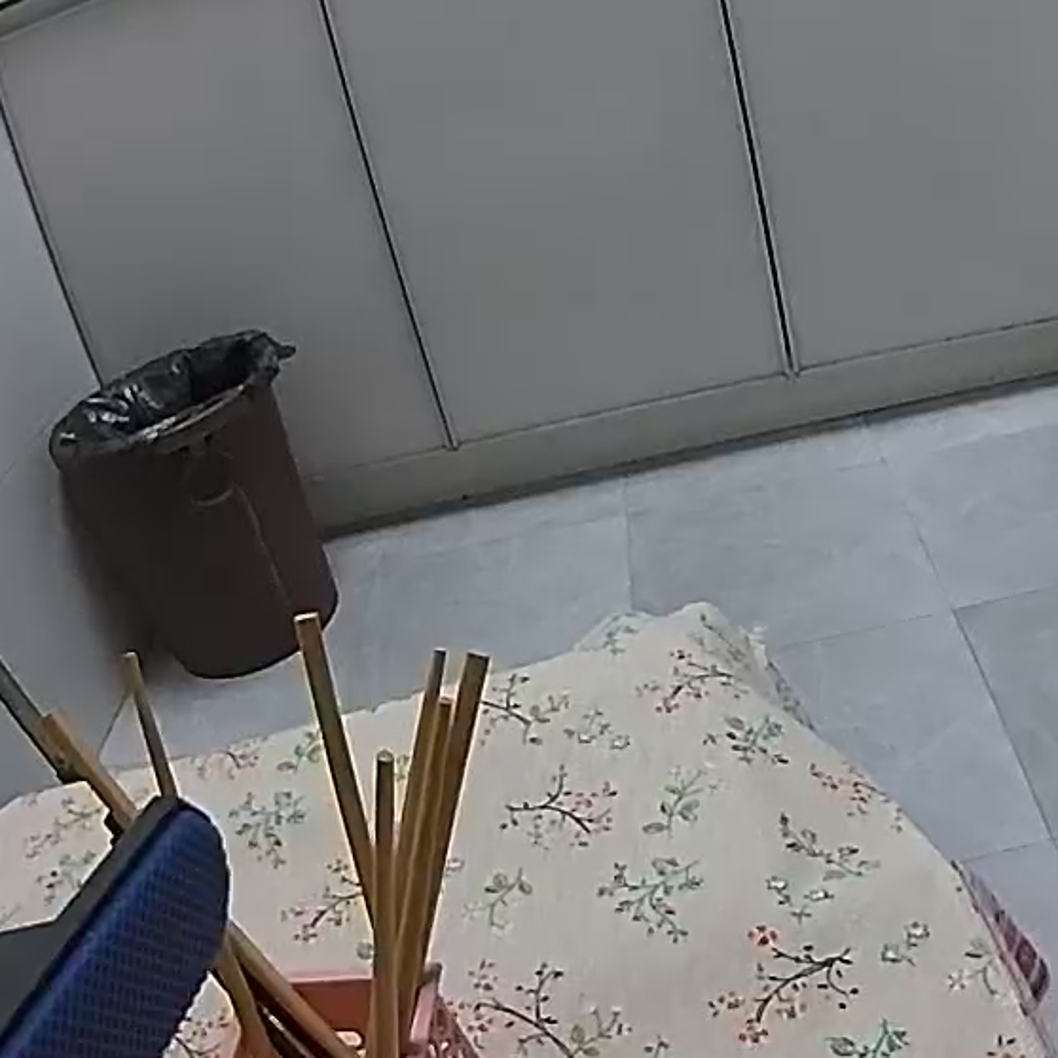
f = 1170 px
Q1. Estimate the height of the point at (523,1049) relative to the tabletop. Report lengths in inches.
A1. 0.0 in

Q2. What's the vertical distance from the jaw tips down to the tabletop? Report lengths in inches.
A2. 11.7 in

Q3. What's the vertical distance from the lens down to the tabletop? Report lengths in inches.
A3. 15.5 in

